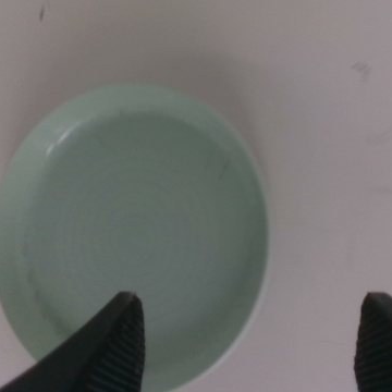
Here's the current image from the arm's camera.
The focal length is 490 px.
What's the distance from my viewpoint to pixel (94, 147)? Judging by eye, pixel (94, 147) is 0.334 meters from the camera.
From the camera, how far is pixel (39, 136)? The distance between the lens and pixel (39, 136) is 0.334 meters.
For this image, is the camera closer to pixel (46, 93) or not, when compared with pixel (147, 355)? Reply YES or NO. NO
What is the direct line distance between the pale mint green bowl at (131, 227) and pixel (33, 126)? The Euclidean distance from the pale mint green bowl at (131, 227) to pixel (33, 126) measures 0.106 meters.
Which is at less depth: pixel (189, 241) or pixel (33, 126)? The nearer to the camera, of pixel (189, 241) and pixel (33, 126), is pixel (189, 241).
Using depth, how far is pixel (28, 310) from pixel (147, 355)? Straight-line distance, pixel (28, 310) to pixel (147, 355): 0.080 meters.
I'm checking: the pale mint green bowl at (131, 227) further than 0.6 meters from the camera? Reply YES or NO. NO
